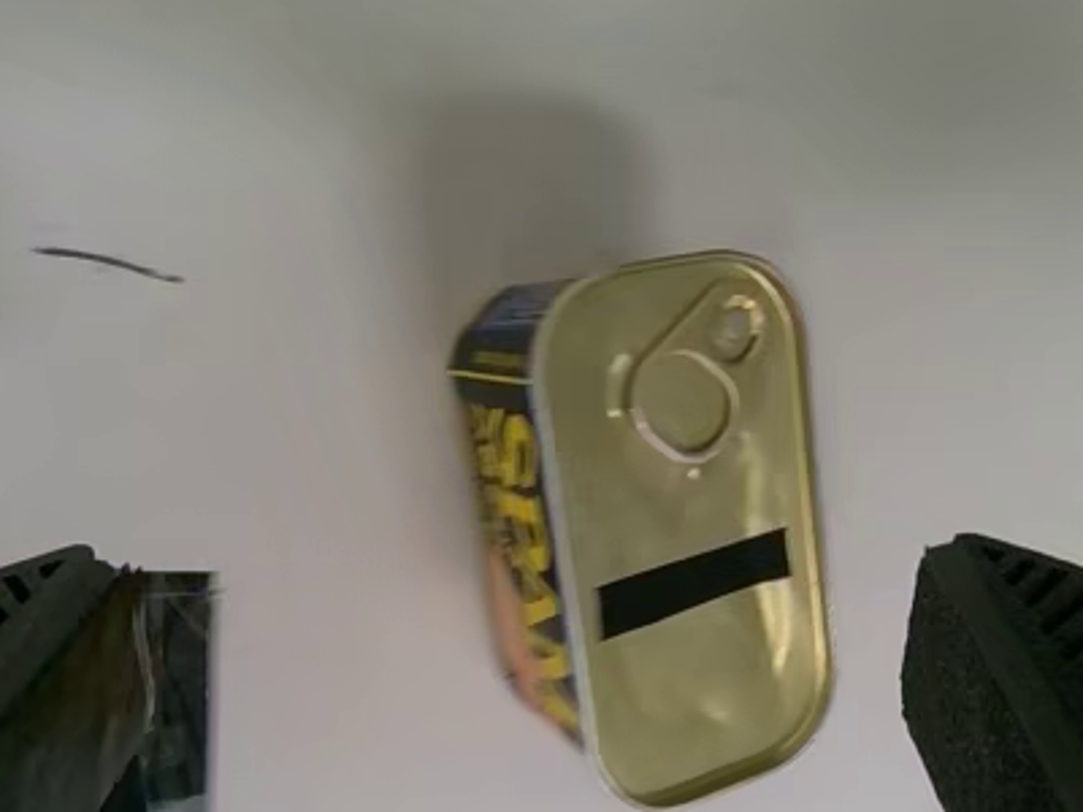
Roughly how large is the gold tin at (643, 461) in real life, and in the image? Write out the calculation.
Physical size: about 9.1 cm
Opposite edges: (612, 273), (700, 793)
Size in pixels = sqrt((700 - 612)^2 + (793 - 273)^2) = 527 px
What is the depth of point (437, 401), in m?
0.208
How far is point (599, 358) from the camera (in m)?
0.162
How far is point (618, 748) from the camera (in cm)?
17.6
